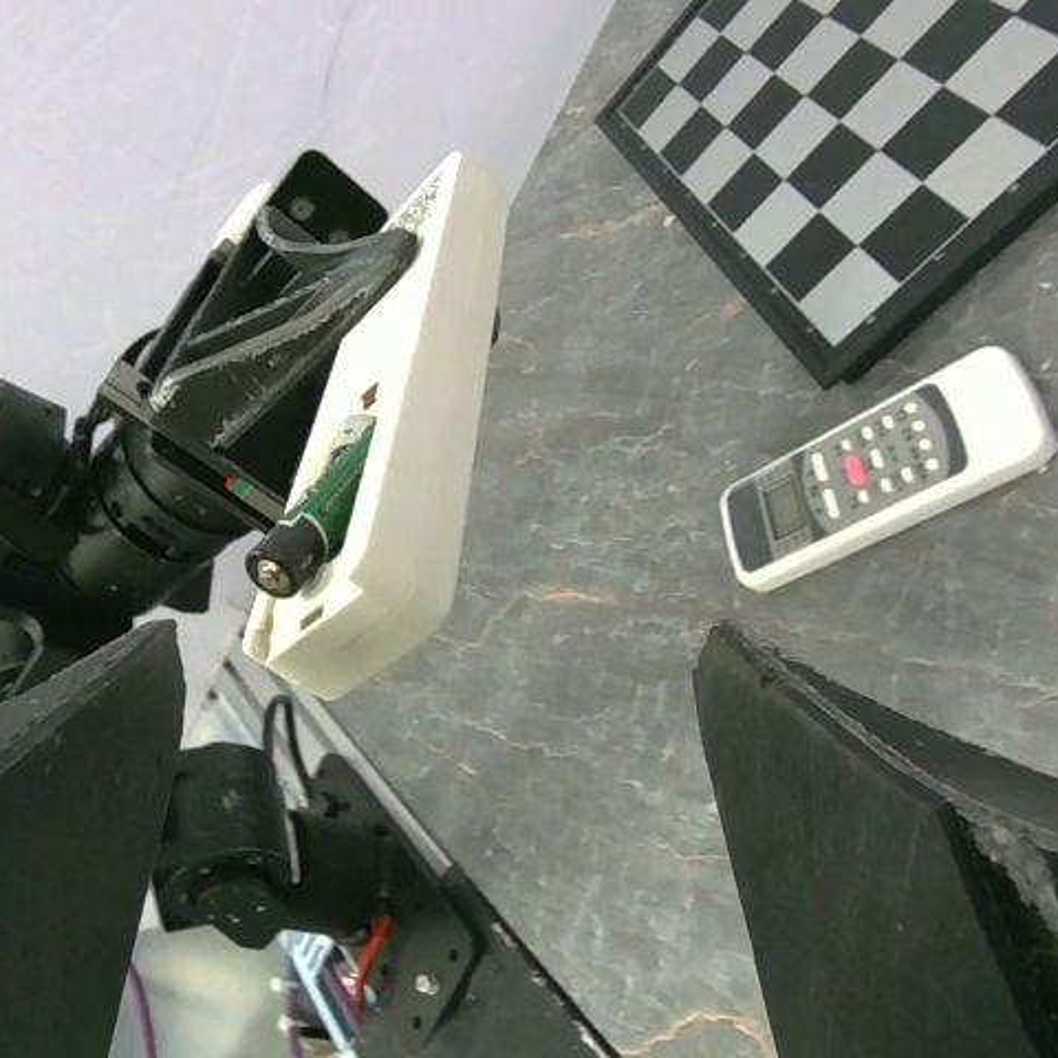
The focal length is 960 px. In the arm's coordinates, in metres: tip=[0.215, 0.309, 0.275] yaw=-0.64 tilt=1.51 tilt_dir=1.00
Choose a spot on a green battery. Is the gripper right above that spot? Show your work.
Green battery: at (300, 541)
Spot straight below the gripper: (439, 639)
Error right in the picture ≈ -0.015 m
Error up in the picture ≈ 0.019 m
Picture right, in the arm's axes = (cos(yaw), sin(yaw)) = (cos(-0.64), sin(-0.64)) = (0.802, -0.597)
Picture up, in the arm's axes = (-sin(yaw), cos(yaw)) = (0.597, 0.802)
Move = error right × picture right + error up × picture up = -0.015 × (0.802, -0.597) + 0.019 × (0.597, 0.802) = (-0.001, 0.024) m
Goal = tip + move = (0.215, 0.309) + (-0.001, 0.024) = (0.214, 0.333) m
Length of the move = √((-0.001)² + 0.024²) = 0.024 m
Lined up (within 0.02 m)? 0.024 ≥ 0.02, so no
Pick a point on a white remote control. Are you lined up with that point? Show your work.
White remote control: at (957, 435)
Spot straight below the gripper: (439, 639)
Error right in the picture ≈ 0.022 m
Error up in the picture ≈ 0.165 m
Picture right, in the arm's axes = (cos(yaw), sin(yaw)) = (cos(-0.64), sin(-0.64)) = (0.802, -0.597)
Picture up, in the arm's axes = (-sin(yaw), cos(yaw)) = (0.597, 0.802)
Move = error right × picture right + error up × picture up = 0.022 × (0.802, -0.597) + 0.165 × (0.597, 0.802) = (0.116, 0.119) m
Goal = tip + move = (0.215, 0.309) + (0.116, 0.119) = (0.331, 0.428) m
Length of the move = √(0.116² + 0.119²) = 0.166 m
Lined up (within 0.02 m)? 0.166 ≥ 0.02, so no
